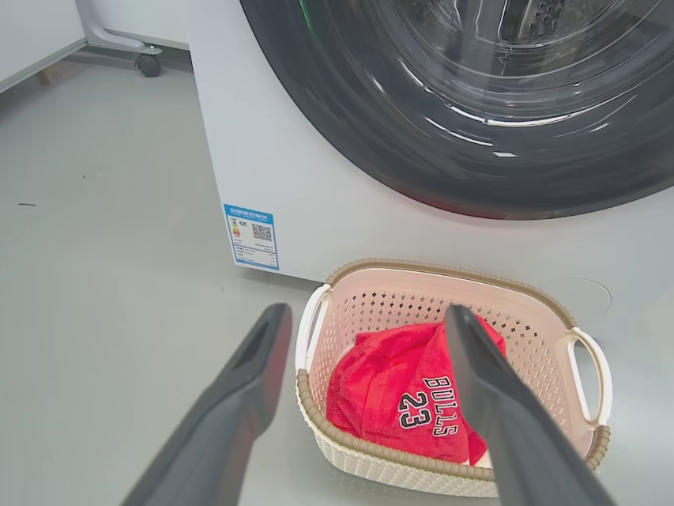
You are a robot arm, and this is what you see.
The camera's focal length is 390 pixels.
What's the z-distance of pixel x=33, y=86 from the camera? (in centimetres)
Around 89.8 centimetres

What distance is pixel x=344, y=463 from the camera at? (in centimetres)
Around 33.8 centimetres

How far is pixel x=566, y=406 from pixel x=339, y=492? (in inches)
Around 9.3 inches

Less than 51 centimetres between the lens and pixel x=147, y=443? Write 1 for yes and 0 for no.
1

